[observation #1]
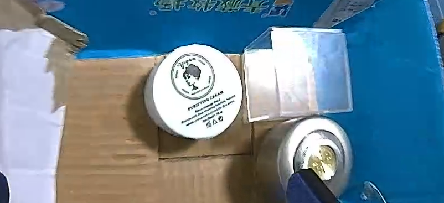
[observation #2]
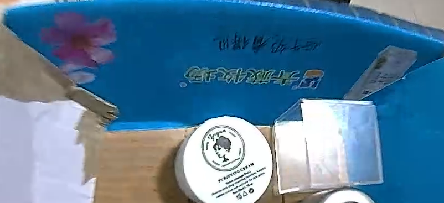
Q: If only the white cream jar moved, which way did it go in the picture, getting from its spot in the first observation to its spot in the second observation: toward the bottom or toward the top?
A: toward the bottom
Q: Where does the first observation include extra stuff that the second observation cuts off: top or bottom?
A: bottom
